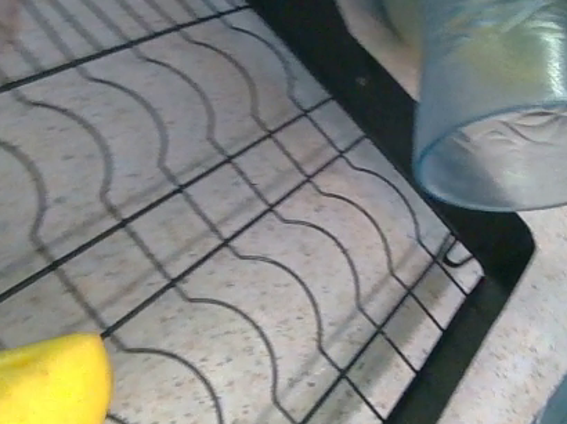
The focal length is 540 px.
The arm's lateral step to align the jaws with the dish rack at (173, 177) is 112 millimetres to the left.
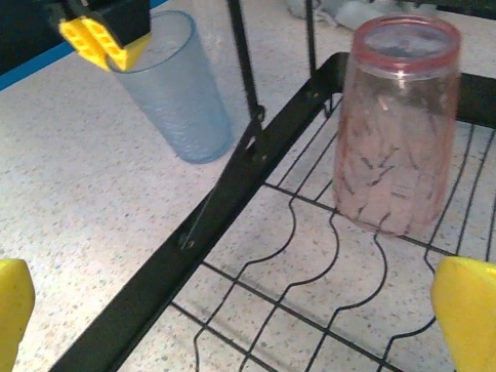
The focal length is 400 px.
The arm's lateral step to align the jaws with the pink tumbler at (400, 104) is 100 millimetres to the right.
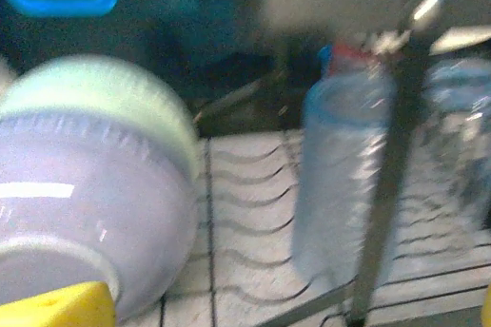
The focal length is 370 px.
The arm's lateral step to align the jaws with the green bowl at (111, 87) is 122 millimetres to the left.
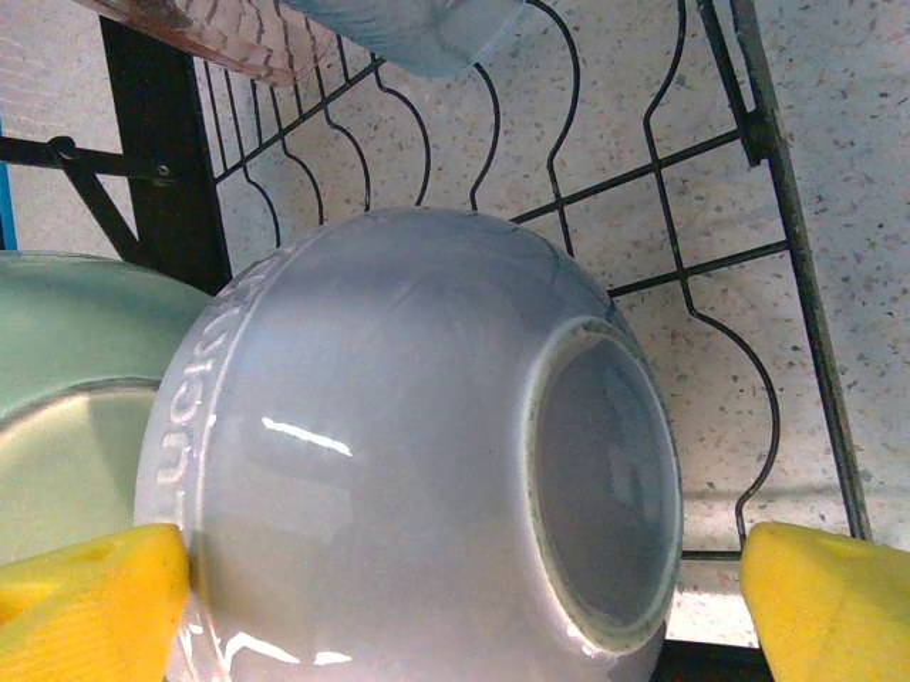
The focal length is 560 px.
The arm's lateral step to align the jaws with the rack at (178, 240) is 158 millimetres to the left.
